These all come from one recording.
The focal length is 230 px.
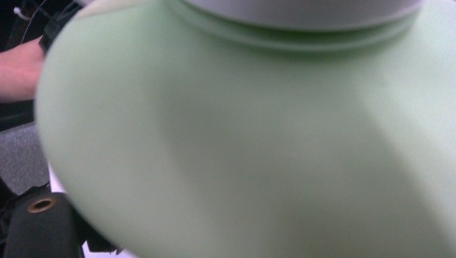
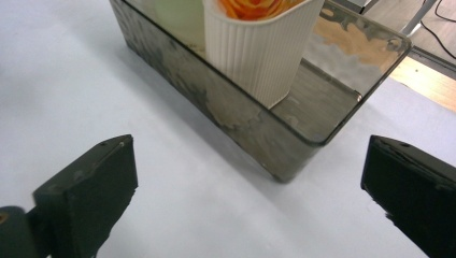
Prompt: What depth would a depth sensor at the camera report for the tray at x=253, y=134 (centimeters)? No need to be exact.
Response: 19

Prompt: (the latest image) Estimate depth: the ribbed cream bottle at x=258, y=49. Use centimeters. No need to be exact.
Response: 16

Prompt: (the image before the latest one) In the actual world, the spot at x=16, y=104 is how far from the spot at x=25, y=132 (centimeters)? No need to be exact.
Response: 110

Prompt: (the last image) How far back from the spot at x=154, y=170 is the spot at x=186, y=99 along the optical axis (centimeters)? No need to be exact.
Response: 4

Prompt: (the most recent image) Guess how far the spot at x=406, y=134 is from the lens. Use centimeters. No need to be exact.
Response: 24

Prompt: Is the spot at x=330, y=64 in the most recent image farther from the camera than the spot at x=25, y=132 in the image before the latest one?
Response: No.

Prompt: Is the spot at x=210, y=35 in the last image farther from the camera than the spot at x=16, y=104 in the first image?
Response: No.

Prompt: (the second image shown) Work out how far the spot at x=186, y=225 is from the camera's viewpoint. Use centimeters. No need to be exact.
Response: 19

